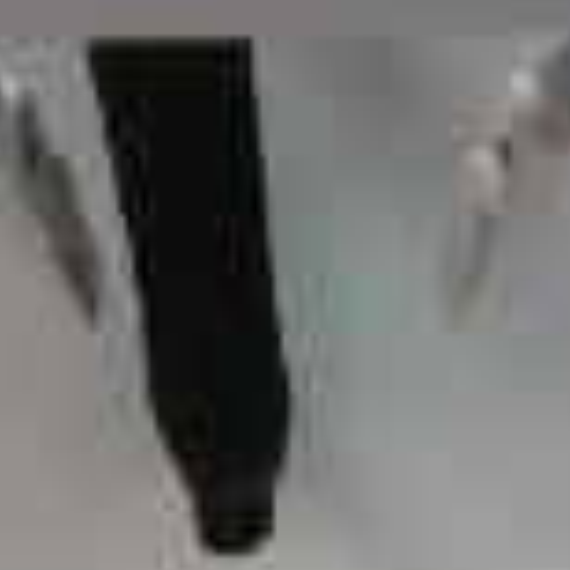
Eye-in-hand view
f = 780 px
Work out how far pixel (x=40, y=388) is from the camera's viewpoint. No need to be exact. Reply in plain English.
The distance from the camera to pixel (x=40, y=388) comes out to 11 inches.

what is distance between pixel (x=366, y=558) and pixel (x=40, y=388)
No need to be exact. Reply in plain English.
The segment joining pixel (x=366, y=558) and pixel (x=40, y=388) has a length of 5 inches.

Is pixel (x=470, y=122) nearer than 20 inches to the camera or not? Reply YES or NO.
YES

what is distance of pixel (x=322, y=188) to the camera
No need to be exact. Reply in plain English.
Measured from the camera, pixel (x=322, y=188) is 11 inches away.

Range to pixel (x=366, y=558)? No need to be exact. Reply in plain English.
The distance between the lens and pixel (x=366, y=558) is 12 inches.

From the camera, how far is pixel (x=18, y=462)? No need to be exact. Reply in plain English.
The scene depth at pixel (x=18, y=462) is 11 inches.

